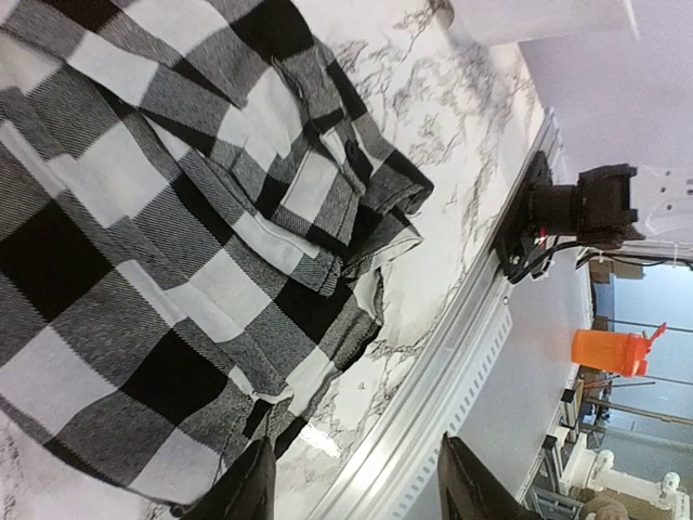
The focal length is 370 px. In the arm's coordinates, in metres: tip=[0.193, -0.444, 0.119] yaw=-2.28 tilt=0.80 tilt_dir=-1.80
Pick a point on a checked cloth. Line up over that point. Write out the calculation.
Checked cloth: at (206, 186)
Going straight down, the gripper lands at: (221, 364)
Offset right in the image ≈ -0.003 m
Offset up in the image ≈ 0.085 m
Image right, in the arm's axes = (cos(yaw), sin(yaw)) = (cos(-2.28), sin(-2.28)) = (-0.651, -0.759)
Image up, in the arm's axes = (-sin(yaw), cos(yaw)) = (0.759, -0.651)
Move = offset right * image right + offset up * image up = -0.003 * (-0.651, -0.759) + 0.085 * (0.759, -0.651) = (0.066, -0.053) m
Goal = tip + move = (0.193, -0.444) + (0.066, -0.053) = (0.259, -0.497) m
Distance to move = sqrt(0.066^2 + (-0.053)^2) = 0.085 m
Lined up to begin with (within 0.02 m)? 0.085 >= 0.02, so no
